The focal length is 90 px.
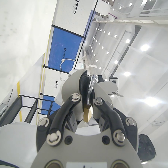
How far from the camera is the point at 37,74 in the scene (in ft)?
9.64

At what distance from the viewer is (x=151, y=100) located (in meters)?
4.60

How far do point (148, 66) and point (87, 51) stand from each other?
5819 millimetres

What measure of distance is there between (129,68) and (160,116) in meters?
3.20

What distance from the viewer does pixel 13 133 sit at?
429 millimetres

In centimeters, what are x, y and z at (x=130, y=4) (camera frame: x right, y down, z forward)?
(322.3, -556.2, 543.1)

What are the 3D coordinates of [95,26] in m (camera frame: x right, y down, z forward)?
(1.031, -5.423, 7.926)

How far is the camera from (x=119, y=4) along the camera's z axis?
619.9cm

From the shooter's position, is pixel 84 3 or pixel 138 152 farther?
pixel 84 3

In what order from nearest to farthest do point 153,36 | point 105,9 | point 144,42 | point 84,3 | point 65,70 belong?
point 84,3, point 65,70, point 153,36, point 144,42, point 105,9

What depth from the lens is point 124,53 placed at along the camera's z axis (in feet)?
20.55

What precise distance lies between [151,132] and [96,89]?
239.75 inches

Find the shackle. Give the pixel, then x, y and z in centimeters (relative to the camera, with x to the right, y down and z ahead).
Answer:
[92, 84], at (1.1, 0.1, 11.6)

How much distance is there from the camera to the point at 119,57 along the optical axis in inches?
253.98

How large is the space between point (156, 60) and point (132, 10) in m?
3.73

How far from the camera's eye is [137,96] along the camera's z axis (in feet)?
16.77

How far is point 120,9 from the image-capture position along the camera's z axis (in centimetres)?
616.5

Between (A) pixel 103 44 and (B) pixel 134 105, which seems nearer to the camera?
(B) pixel 134 105
